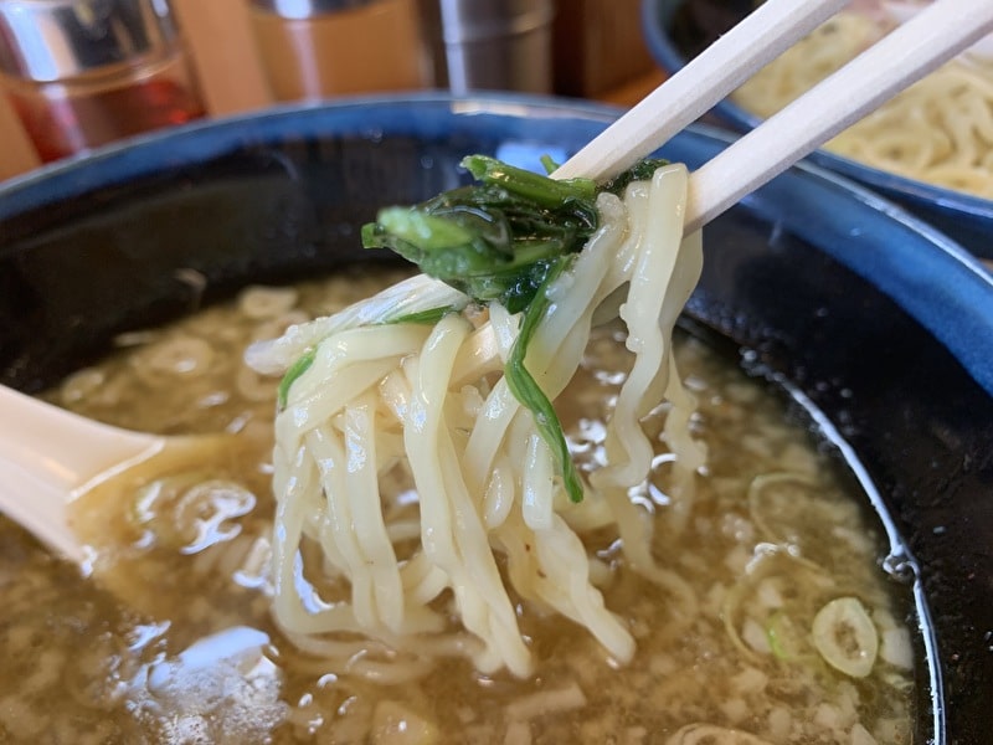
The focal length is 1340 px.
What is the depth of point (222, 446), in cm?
29.3
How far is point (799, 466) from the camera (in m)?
0.283
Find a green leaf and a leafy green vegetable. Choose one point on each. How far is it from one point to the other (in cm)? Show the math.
Green leaf: at (534, 390), depth ≈ 20.8 cm
Leafy green vegetable: at (507, 256), depth ≈ 19.8 cm
Offset in the image plane ≈ 2.1 cm
Depth offset = 20.8 − 19.8 = 1.0 cm
Distance = √(offset in the image plane² + depth offset²) = √(2.1² + 1.0²) = 2.3 cm
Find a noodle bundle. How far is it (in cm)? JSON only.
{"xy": [471, 456], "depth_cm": 22.8}
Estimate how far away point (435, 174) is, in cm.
32.1
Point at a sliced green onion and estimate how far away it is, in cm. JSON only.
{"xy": [847, 637], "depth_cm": 25.0}
